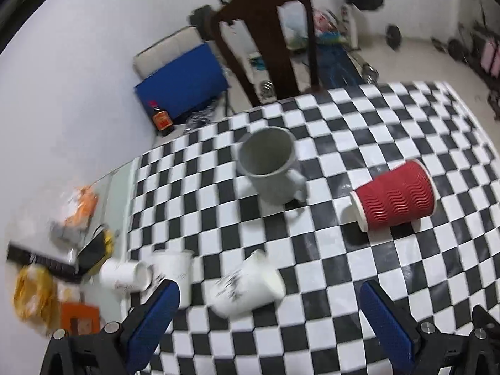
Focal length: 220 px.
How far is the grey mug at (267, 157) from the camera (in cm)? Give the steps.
Physical span ≈ 13.3 cm
Edge pixels: (260, 129), (280, 204)
Span in the image = √((280 - 260)² + (204 - 129)²) = 78 px
Depth = focal length × physical span / span in the image = 220 × 13.3 / 78 = 37.5 cm
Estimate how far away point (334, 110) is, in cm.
43.9
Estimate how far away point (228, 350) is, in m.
0.321
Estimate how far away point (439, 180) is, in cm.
32.6
